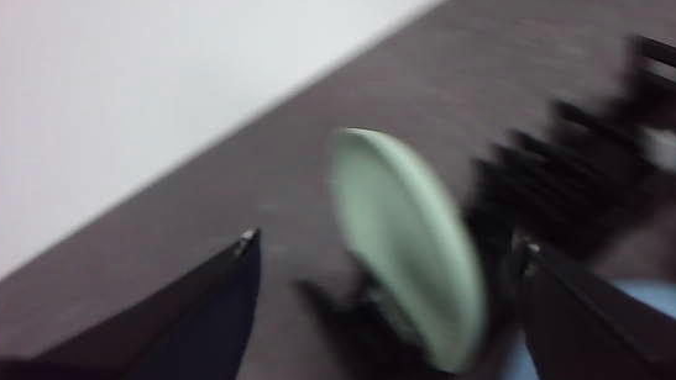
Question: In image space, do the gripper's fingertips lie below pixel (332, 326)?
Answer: No

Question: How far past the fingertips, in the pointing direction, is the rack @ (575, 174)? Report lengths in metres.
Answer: 0.305 metres

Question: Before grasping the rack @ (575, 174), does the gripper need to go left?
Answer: No

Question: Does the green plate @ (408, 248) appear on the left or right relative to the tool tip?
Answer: Right

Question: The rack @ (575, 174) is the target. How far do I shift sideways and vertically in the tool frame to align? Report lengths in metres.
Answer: 0.155 metres right, then 0.119 metres down

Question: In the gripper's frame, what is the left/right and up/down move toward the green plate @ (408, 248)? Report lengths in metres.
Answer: 0.018 metres right, then 0.177 metres down

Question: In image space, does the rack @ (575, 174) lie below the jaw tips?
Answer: No

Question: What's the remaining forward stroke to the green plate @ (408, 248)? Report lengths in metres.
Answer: 0.286 metres

